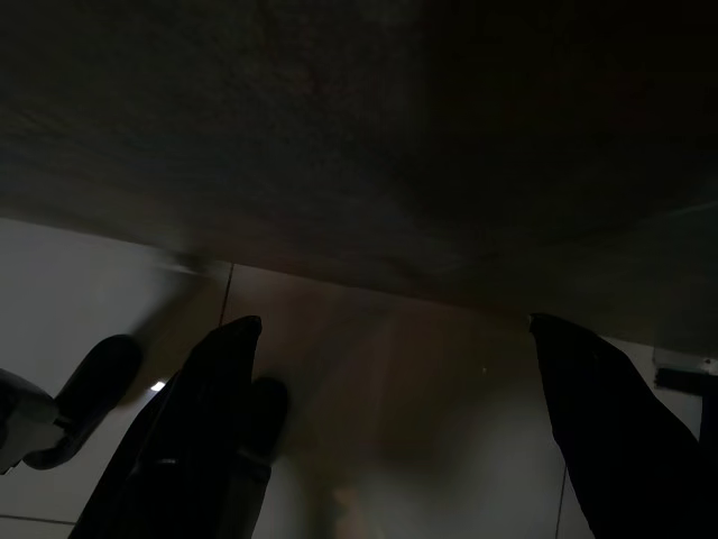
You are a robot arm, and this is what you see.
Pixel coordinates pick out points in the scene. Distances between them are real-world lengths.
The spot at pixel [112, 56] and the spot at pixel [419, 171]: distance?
Approximately 8.7 cm.
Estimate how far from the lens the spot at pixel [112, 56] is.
Roughly 11.2 cm from the viewpoint.
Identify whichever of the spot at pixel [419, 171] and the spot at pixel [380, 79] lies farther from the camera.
I think the spot at pixel [419, 171].
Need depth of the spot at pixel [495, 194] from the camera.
The spot at pixel [495, 194] sits about 14.7 cm away.
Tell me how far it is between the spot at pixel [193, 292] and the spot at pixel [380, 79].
About 61.9 cm.
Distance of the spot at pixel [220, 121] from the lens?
It's 13.5 cm away.
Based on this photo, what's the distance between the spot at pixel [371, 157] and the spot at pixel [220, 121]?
~4.6 cm
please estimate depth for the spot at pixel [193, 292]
Depth: 65.8 cm.
